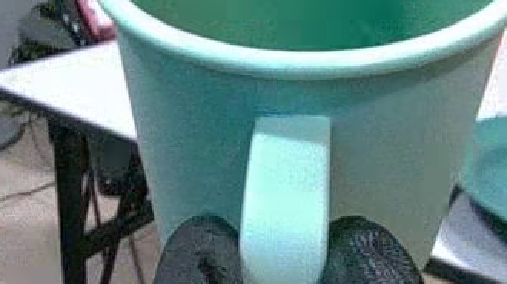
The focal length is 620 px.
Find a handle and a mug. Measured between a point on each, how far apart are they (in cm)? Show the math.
Handle: at (286, 184), depth: about 8.4 cm
Mug: at (311, 14), depth: about 15.6 cm
Gap in the image plane: about 4.5 cm
Depth gap = 15.6 - 8.4 = 7.2 cm
Total distance = sqrt(gap in the image plane^2 + depth gap^2) = sqrt(4.5^2 + 7.2^2) = 8.5 cm
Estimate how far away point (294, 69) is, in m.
0.087
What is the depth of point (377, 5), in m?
0.149
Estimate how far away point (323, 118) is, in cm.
9.3
